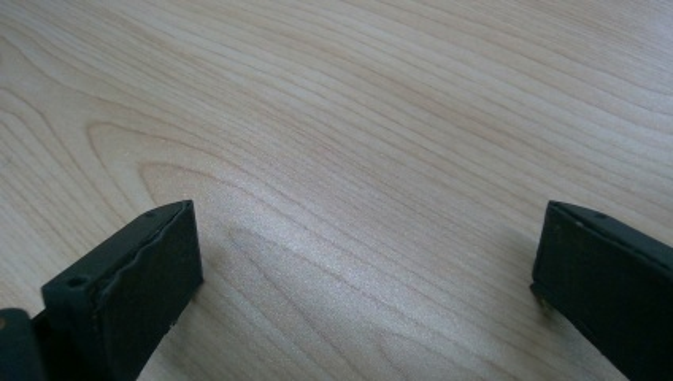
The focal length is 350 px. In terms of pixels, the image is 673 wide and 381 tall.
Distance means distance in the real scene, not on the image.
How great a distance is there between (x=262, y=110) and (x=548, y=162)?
0.098 m

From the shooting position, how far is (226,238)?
102 mm

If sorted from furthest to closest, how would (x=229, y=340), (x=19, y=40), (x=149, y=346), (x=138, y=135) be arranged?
(x=19, y=40) → (x=138, y=135) → (x=229, y=340) → (x=149, y=346)

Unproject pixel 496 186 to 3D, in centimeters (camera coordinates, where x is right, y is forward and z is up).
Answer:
(5.0, 10.8, 0.1)

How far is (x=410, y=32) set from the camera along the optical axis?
14.0 centimetres

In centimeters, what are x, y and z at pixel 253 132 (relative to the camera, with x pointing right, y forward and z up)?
(-2.8, 11.8, 2.0)

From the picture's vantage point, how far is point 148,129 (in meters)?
0.119

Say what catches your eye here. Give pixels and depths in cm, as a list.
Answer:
- table (357, 119): 12.1 cm

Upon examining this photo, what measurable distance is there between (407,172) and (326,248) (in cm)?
3.6

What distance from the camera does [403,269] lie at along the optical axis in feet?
0.319

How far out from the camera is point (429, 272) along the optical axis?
9.7 cm

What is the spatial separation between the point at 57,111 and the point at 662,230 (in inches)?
7.94

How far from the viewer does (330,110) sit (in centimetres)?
12.2

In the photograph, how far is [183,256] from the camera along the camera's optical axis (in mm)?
77

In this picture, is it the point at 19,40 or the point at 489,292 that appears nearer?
the point at 489,292

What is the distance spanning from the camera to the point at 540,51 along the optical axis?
135 mm

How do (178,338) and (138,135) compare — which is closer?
(178,338)

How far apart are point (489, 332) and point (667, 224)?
0.066 metres
